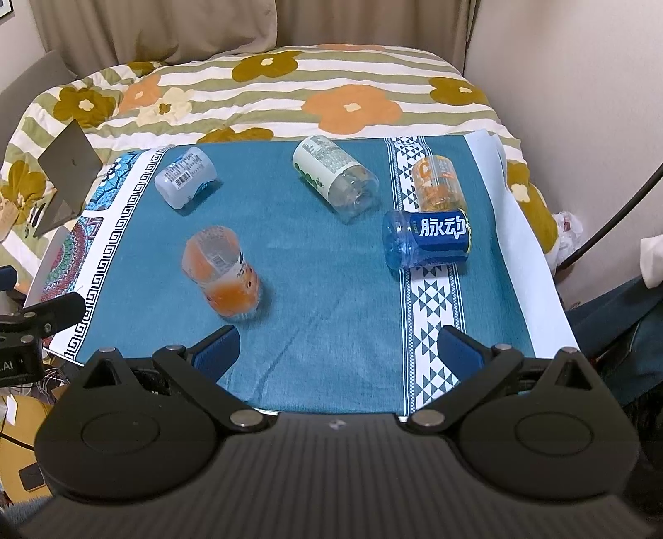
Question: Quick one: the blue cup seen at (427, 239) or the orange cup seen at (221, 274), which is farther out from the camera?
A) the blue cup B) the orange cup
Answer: A

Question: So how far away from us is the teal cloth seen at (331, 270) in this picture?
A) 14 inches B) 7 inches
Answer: A

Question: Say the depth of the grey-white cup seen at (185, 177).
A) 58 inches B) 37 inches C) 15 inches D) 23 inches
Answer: C

